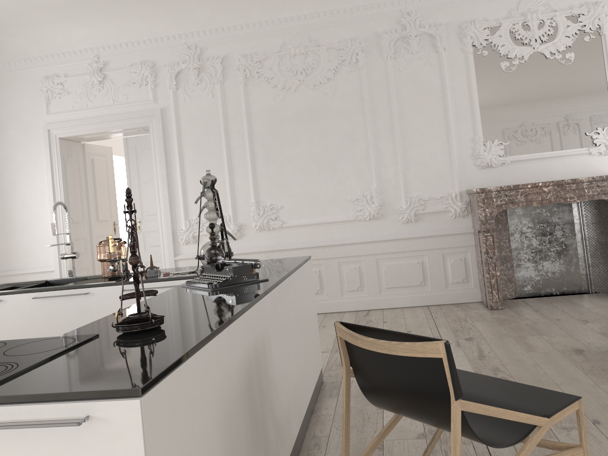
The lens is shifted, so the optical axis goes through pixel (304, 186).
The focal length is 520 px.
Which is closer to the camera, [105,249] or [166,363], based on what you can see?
[166,363]

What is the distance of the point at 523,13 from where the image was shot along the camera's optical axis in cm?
576

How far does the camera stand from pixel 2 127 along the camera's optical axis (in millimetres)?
6690

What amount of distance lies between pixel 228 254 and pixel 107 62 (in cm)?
433

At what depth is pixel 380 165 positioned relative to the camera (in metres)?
5.97

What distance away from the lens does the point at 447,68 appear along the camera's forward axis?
19.3ft

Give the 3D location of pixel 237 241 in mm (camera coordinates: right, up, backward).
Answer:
(-781, -660, -6193)

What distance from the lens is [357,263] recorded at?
598cm

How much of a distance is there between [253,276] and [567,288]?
4.47m

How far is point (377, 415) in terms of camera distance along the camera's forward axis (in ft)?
9.87

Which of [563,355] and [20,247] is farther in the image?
[20,247]

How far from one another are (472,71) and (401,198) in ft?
5.28

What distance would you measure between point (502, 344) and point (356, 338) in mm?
2716

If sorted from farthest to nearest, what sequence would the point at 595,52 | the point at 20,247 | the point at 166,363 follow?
the point at 20,247 → the point at 595,52 → the point at 166,363

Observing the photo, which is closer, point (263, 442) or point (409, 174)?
point (263, 442)

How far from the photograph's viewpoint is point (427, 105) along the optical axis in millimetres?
5905

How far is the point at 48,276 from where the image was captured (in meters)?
6.52

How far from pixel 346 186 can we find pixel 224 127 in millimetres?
1607

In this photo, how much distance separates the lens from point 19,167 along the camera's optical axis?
21.8ft

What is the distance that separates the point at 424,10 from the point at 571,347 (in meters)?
3.82

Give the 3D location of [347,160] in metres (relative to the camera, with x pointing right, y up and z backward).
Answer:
(0.50, 0.29, -6.02)

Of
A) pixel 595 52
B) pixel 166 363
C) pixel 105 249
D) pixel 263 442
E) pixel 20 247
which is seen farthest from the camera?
pixel 20 247

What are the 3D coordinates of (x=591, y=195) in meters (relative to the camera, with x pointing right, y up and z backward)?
(2.84, -0.10, -5.19)
